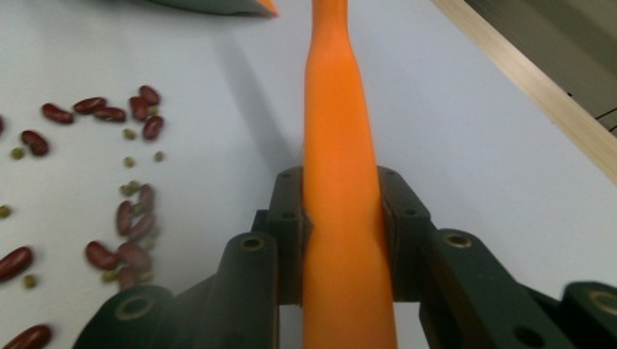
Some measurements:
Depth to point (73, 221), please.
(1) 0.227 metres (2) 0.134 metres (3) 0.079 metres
2
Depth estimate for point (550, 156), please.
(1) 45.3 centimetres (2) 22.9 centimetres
2
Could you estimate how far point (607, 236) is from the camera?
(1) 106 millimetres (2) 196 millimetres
2
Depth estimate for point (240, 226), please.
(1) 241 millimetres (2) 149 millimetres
2
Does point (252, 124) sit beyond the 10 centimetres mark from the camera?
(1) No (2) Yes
2
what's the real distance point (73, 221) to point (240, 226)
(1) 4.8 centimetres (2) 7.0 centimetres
2
